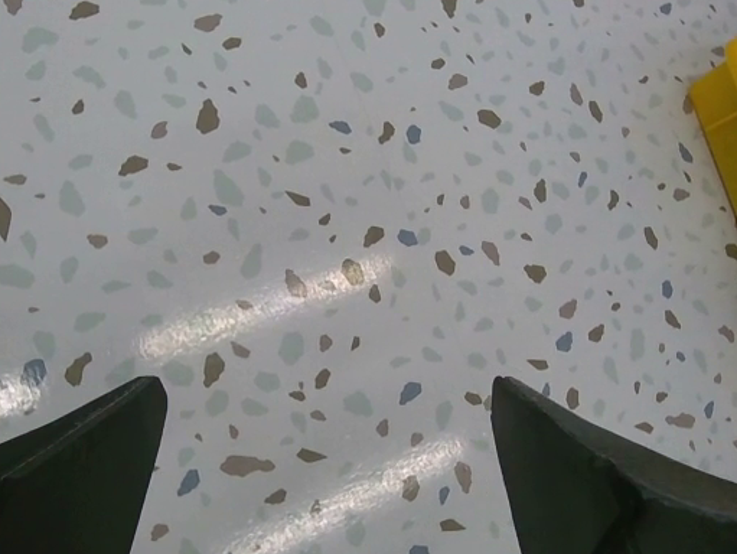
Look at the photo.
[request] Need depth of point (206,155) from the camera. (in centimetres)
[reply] Roughly 36.0 centimetres from the viewpoint.
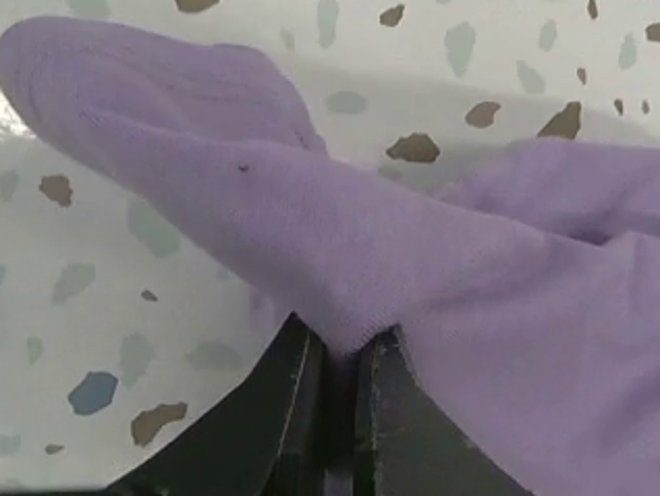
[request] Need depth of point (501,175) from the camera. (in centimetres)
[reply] Roughly 26.6 centimetres from the viewpoint.
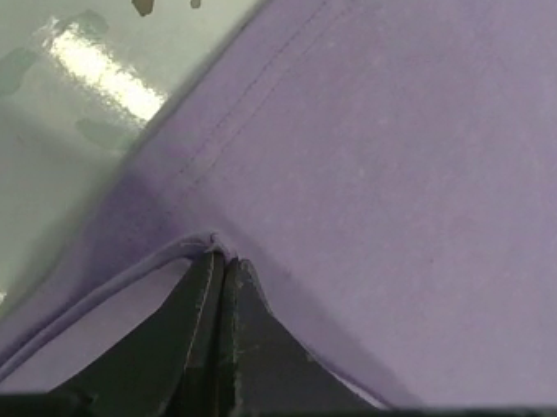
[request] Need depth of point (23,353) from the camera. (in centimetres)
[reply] Roughly 17.5 centimetres from the viewpoint.
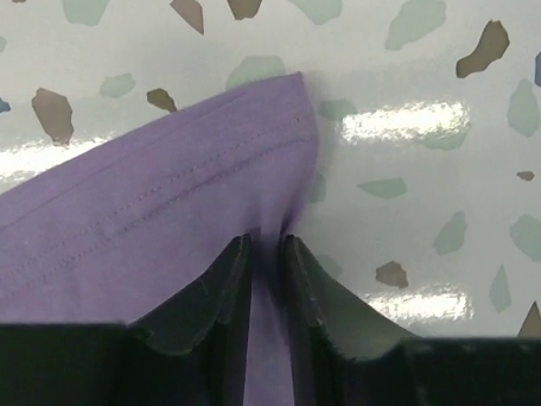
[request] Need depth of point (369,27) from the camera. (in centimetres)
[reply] Roughly 14.0 centimetres from the viewpoint.
